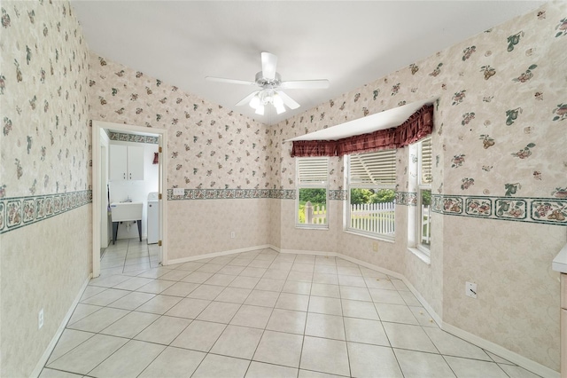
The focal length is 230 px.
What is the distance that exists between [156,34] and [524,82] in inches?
131

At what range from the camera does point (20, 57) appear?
4.41ft

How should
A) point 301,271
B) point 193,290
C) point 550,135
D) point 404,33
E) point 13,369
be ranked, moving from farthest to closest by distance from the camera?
point 301,271, point 193,290, point 404,33, point 550,135, point 13,369

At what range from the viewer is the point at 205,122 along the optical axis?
3953 millimetres

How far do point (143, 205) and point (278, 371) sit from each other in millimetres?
4788

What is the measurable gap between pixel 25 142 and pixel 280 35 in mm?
2065

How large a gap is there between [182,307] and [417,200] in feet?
9.83

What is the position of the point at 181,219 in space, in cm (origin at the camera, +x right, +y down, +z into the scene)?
(-165, 49, 376)

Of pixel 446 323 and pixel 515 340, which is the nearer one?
pixel 515 340

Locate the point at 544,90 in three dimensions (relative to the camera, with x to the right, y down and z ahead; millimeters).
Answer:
(1783, -669, 1587)

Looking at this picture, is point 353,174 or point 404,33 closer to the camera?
point 404,33

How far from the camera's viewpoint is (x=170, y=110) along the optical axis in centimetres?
364

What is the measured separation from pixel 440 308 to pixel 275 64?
2.62 meters

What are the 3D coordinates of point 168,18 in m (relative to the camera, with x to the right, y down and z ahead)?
(-1.10, -1.63, 2.22)

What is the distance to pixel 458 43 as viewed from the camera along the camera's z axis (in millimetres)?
1973

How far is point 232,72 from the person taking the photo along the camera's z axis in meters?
2.88

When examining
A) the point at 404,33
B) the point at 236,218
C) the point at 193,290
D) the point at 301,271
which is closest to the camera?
the point at 404,33

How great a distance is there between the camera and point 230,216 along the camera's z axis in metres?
4.25

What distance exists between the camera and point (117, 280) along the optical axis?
9.96ft

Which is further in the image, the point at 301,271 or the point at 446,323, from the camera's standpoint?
the point at 301,271

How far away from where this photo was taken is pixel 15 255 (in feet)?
4.13

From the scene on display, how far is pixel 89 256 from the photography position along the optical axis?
309cm

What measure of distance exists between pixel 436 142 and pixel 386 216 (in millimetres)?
1547
